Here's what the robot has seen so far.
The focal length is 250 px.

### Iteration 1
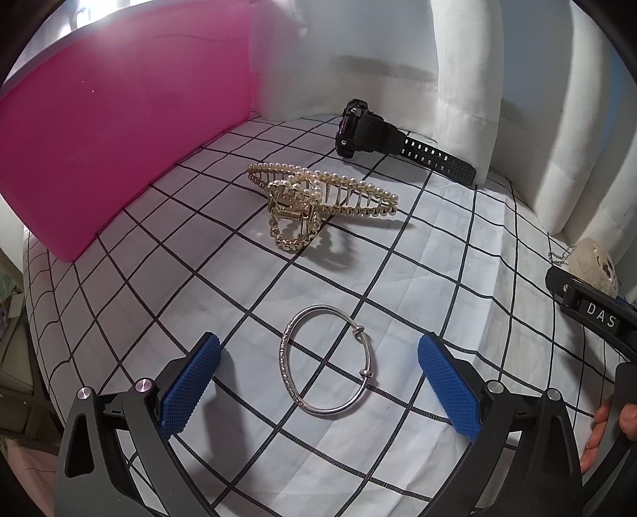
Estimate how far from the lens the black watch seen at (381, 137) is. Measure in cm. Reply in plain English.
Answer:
From where the picture was taken, the black watch seen at (381, 137) is about 17.2 centimeters away.
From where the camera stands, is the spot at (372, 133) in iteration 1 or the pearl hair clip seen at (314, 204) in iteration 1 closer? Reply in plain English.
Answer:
Of the pearl hair clip seen at (314, 204) in iteration 1 and the spot at (372, 133) in iteration 1, the one nearer the lens is the pearl hair clip seen at (314, 204) in iteration 1.

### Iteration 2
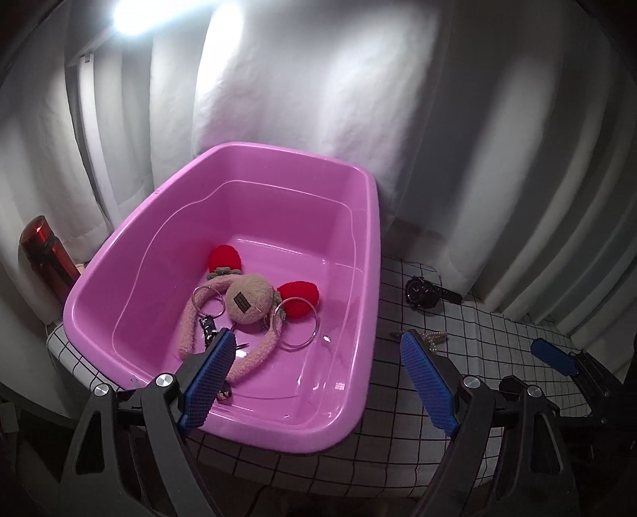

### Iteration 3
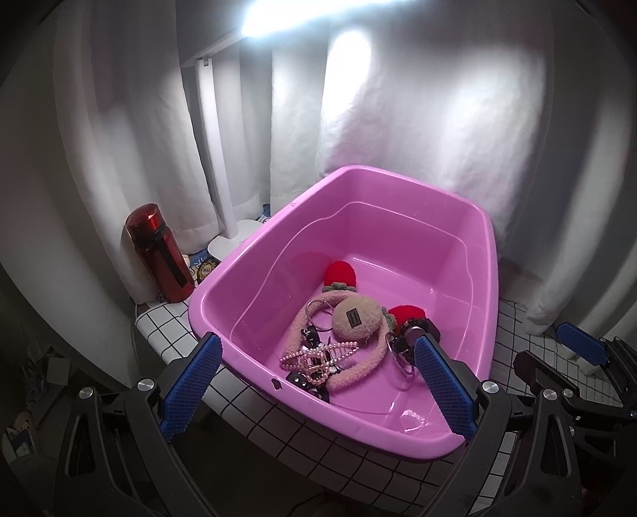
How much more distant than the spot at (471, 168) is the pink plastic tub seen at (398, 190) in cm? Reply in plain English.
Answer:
With the spot at (471, 168) set to zero depth, the pink plastic tub seen at (398, 190) sits at 8.4 centimeters.
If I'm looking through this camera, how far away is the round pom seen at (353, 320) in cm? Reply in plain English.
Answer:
From the lens, the round pom seen at (353, 320) is about 34.5 centimeters away.
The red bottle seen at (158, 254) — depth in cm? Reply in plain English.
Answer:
The camera sees the red bottle seen at (158, 254) at a depth of 34.2 centimeters.
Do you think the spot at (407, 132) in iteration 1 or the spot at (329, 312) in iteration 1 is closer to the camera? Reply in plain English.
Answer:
In the depth comparison of the spot at (407, 132) in iteration 1 and the spot at (329, 312) in iteration 1, the closer one is the spot at (329, 312) in iteration 1.
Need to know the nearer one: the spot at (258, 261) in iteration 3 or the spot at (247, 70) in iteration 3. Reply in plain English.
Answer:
From the camera's viewpoint, the closer of the spot at (258, 261) in iteration 3 and the spot at (247, 70) in iteration 3 is the spot at (258, 261) in iteration 3.
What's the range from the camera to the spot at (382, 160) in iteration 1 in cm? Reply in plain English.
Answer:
Measured from the camera, the spot at (382, 160) in iteration 1 is 21.4 centimeters away.
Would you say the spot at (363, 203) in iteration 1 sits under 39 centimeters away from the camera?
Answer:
yep
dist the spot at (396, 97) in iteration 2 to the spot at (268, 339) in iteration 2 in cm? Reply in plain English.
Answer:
The direct distance between the spot at (396, 97) in iteration 2 and the spot at (268, 339) in iteration 2 works out to 36.1 centimeters.
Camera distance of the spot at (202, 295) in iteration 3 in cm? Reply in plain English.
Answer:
The distance from the camera to the spot at (202, 295) in iteration 3 comes out to 20.0 centimeters.
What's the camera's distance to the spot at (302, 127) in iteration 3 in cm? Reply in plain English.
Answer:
The spot at (302, 127) in iteration 3 has a depth from the camera of 44.2 centimeters.
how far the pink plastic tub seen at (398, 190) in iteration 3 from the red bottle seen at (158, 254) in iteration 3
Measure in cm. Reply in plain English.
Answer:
The pink plastic tub seen at (398, 190) in iteration 3 and the red bottle seen at (158, 254) in iteration 3 sit about 41.2 centimeters from each other.
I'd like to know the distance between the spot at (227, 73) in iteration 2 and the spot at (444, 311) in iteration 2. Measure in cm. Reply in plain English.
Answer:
The estimated distance from the spot at (444, 311) in iteration 2 to the spot at (227, 73) in iteration 2 is 55.3 centimeters.
